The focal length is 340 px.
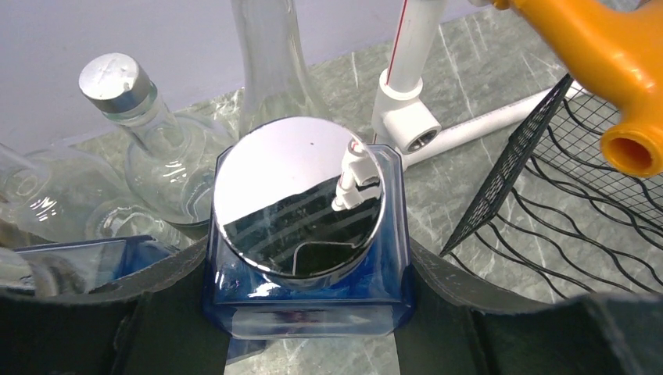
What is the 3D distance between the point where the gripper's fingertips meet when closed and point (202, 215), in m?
0.16

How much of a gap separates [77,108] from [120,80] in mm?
297

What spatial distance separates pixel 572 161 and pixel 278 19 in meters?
0.44

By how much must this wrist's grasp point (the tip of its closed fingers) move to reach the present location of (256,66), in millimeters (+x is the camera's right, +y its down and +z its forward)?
(-35, -86, 37)

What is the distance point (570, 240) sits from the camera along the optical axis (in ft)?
1.29

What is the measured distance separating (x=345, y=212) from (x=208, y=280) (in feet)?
0.15

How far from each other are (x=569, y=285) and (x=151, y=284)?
1.432ft

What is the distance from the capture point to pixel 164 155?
9.54 inches

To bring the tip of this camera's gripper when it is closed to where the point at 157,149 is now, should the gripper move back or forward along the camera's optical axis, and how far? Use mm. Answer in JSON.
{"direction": "forward", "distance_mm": 85}

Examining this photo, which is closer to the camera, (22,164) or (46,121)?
(22,164)

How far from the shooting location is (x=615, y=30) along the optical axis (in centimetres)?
11.8

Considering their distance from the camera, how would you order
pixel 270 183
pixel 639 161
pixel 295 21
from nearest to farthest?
pixel 270 183, pixel 639 161, pixel 295 21

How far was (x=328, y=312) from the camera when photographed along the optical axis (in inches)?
3.74

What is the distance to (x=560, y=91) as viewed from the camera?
0.31 metres

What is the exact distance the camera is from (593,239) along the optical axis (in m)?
0.39

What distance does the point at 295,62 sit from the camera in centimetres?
19.4

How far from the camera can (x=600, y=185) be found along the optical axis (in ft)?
1.38

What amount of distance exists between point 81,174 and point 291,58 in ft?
0.67

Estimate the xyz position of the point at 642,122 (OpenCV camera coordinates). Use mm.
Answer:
(103, -22, 110)

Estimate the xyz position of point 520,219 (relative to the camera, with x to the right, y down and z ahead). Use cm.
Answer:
(22.8, 3.6, 40.3)

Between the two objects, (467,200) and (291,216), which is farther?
(467,200)

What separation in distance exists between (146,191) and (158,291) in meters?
0.21

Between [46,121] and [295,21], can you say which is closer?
[295,21]

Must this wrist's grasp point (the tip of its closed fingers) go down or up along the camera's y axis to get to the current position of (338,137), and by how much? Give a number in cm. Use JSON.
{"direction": "up", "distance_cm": 3.2}

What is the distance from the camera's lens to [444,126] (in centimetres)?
45.5

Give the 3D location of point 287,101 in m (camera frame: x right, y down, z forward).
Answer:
(-0.027, -0.056, 0.213)

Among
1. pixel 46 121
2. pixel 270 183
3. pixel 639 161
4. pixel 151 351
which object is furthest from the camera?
pixel 46 121
